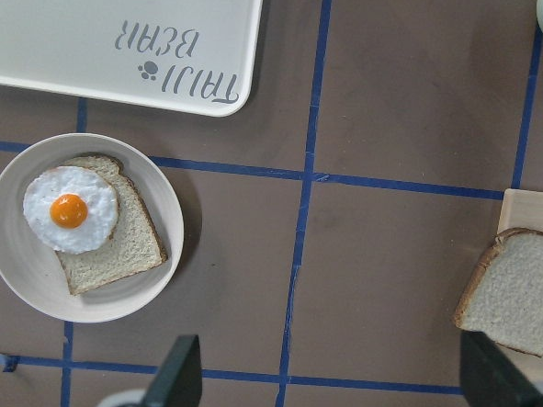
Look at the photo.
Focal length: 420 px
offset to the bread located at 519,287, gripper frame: 236 mm to the right; 81 mm down; 306 mm forward
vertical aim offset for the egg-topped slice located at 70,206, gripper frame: 15 mm up
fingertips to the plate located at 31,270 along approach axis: 292 mm
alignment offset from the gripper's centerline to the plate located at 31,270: 297 mm to the left; 57 mm down
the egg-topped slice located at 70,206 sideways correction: 241 mm to the left
